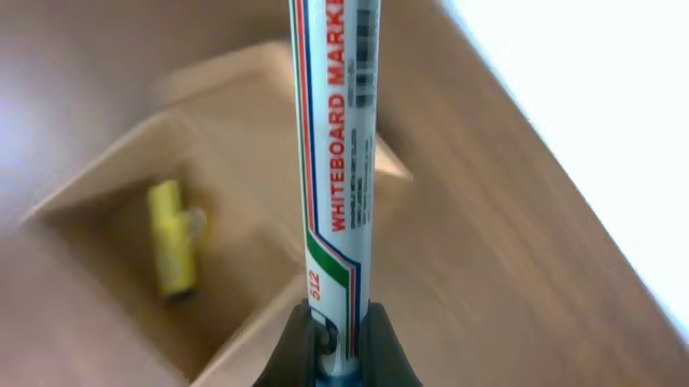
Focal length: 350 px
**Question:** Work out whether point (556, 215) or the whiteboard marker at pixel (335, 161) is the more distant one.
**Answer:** point (556, 215)

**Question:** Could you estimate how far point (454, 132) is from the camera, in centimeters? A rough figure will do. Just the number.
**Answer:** 44

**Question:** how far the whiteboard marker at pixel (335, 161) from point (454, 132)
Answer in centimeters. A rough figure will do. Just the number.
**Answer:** 41

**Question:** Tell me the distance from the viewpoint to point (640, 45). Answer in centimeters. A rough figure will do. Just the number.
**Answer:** 30

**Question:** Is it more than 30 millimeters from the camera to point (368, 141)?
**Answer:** yes

